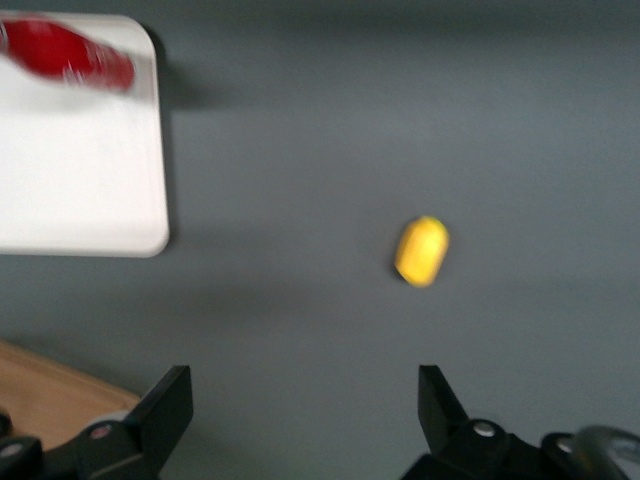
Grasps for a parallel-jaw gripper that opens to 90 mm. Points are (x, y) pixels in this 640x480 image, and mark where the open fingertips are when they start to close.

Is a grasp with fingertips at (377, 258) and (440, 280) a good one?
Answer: Yes

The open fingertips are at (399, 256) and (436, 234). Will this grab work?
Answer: No

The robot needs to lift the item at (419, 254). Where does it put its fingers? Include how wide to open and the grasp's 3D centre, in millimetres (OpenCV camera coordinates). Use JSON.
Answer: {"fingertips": [[388, 242], [444, 258]], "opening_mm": 74, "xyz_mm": [113, 12, 473]}

